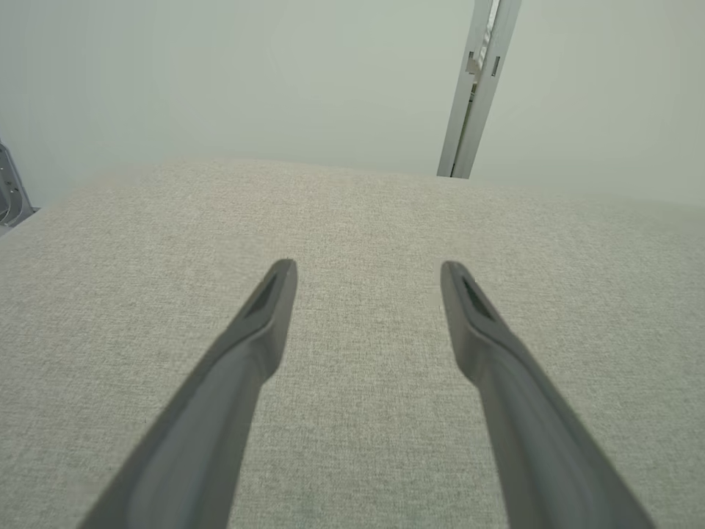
camera depth of the point at [488, 75]: 67.7 cm.
the point at [540, 315] vs the point at [554, 458] depth delta: 20.3 cm.
measured depth of the point at [659, 50]: 63.9 cm.
the point at [357, 395] z-depth: 20.5 cm.
nearer item, the point at [6, 65] vs the point at [9, 211]: The point at [6, 65].
